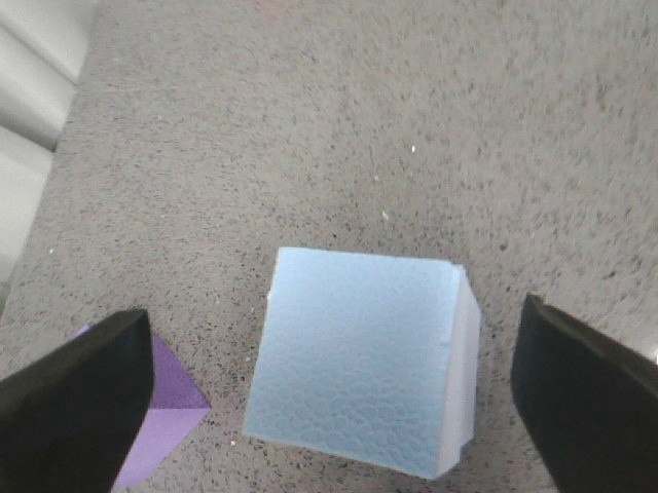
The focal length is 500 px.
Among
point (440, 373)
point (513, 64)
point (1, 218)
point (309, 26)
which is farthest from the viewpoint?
point (1, 218)

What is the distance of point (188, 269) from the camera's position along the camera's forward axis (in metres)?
0.322

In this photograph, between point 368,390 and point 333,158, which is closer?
point 368,390

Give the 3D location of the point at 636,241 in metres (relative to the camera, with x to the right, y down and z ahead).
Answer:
(0.146, 0.009, 0.241)

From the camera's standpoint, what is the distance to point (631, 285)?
0.236 m

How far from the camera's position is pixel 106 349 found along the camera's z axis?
80mm

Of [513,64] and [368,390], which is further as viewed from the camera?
[513,64]

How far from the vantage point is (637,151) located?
0.833 ft

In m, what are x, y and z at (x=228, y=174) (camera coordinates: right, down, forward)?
(-0.067, -0.033, 0.336)

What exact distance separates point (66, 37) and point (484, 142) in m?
0.341

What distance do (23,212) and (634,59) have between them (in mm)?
418

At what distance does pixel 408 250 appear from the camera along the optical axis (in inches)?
10.92

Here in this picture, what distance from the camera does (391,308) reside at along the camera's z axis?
0.146 meters

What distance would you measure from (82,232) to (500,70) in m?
0.299

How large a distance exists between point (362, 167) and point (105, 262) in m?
0.188

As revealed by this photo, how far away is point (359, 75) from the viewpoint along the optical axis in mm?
325

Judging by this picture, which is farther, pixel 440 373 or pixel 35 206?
pixel 35 206

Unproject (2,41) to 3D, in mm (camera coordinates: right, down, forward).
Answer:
(-232, -129, 360)

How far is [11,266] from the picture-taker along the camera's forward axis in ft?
1.301

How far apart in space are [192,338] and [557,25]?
0.280 metres

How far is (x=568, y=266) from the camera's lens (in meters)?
0.248

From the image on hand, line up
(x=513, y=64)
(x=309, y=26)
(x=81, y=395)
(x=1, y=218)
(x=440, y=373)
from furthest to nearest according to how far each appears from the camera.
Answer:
1. (x=1, y=218)
2. (x=309, y=26)
3. (x=513, y=64)
4. (x=440, y=373)
5. (x=81, y=395)

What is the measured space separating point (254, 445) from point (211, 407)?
0.110ft
